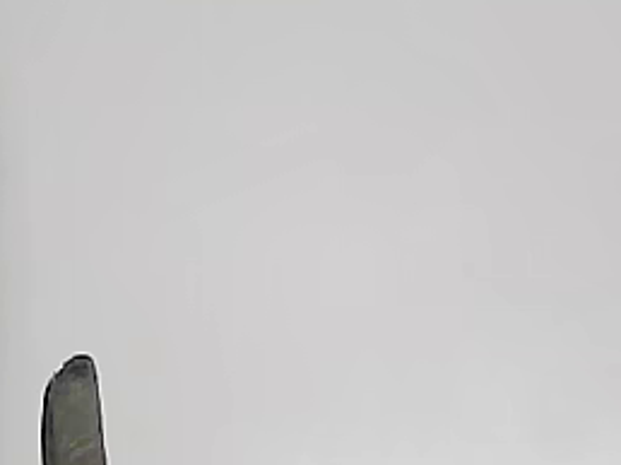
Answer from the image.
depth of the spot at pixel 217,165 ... 322 mm
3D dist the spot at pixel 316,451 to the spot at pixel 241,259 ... 42 mm
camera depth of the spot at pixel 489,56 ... 322 mm
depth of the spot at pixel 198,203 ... 319 mm
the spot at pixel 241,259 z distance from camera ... 311 mm
